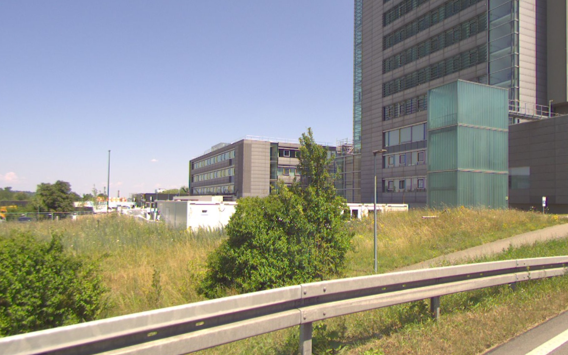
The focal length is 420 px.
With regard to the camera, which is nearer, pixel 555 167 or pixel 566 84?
pixel 555 167

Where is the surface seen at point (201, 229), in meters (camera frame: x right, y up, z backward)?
(-5.92, -3.65, -30.47)

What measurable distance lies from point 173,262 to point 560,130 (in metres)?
36.6

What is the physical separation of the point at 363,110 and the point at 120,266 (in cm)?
5656

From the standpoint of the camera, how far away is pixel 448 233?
2348 cm

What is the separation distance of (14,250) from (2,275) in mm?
707

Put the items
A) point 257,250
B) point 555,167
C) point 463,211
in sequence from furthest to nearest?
point 555,167
point 463,211
point 257,250

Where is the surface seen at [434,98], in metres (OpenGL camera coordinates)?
(12.62, 6.34, -35.00)

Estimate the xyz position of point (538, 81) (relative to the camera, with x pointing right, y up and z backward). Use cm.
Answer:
(2758, 998, -4505)

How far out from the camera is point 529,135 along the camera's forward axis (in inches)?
1598

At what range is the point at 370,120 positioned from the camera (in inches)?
2611

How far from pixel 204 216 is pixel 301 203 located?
21.9 meters

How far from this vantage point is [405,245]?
2227 centimetres

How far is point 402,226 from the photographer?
28.1m

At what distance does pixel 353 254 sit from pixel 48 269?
1326cm

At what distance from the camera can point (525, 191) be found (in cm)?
4078

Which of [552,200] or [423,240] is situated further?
[552,200]

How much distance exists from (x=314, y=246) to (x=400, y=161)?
153ft

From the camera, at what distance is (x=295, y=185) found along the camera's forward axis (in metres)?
16.7

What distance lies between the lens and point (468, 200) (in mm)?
33233

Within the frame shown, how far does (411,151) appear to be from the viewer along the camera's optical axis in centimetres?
5774

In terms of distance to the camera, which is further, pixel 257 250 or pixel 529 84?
pixel 529 84

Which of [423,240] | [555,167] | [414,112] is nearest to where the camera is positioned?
[423,240]
